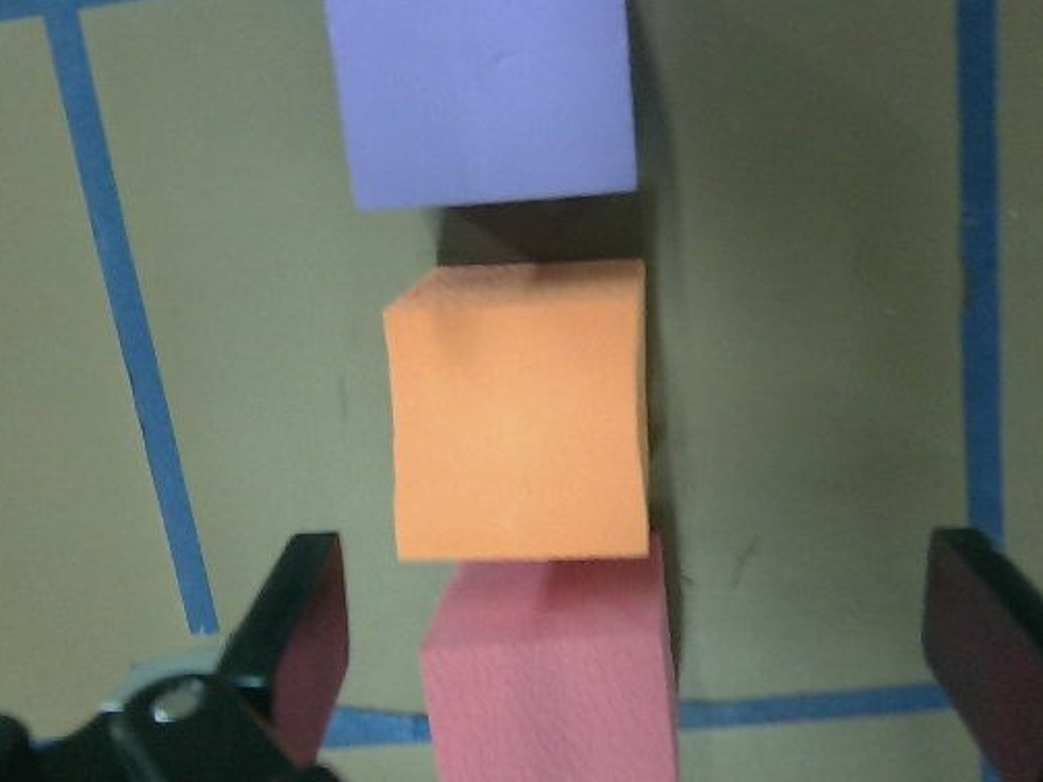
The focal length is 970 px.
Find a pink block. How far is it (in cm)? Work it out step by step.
Location: (545, 658)
Edge pixels: (428, 699), (673, 674)
Size in pixels = sqrt((673 - 428)^2 + (699 - 674)^2) = 246 px
Physical size: about 6.1 cm
Depth = focal length * physical size / size in pixels = 970 * 6.1 / 246 = 24.1 cm
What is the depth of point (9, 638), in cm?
31.0
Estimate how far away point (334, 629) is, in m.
0.137
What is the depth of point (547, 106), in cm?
20.1
